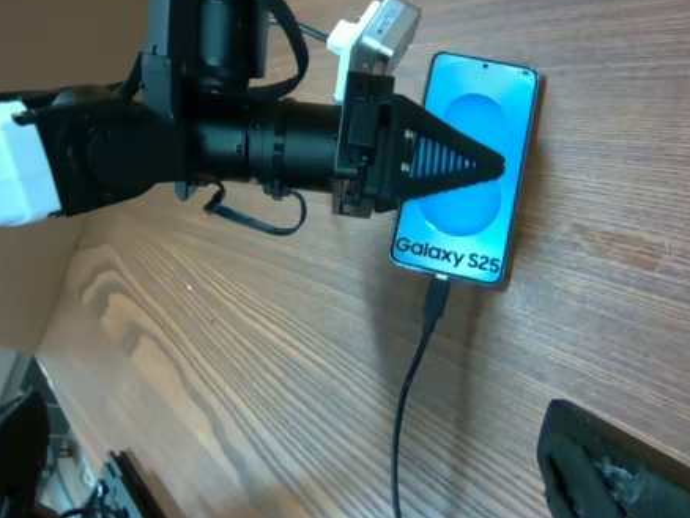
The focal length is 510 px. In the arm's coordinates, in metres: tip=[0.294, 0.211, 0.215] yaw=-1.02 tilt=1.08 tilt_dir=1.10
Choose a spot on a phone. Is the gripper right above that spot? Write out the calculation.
Phone: at (454, 224)
Where the gripper would land: (625, 450)
Gap right in the picture ≈ -0.059 m
Gap up in the picture ≈ 0.130 m
Picture right, in the arm's axes = (cos(yaw), sin(yaw)) = (cos(-1.02), sin(-1.02)) = (0.523, -0.852)
Picture up, in the arm's axes = (-sin(yaw), cos(yaw)) = (0.852, 0.523)
Move = gap right × picture right + gap up × picture up = -0.059 × (0.523, -0.852) + 0.130 × (0.852, 0.523) = (0.080, 0.118) m
Goal = tip + move = (0.294, 0.211) + (0.080, 0.118) = (0.374, 0.329) m
Length of the move = √(0.080² + 0.118²) = 0.143 m
Lined up (within 0.02 m)? 0.143 ≥ 0.02, so no
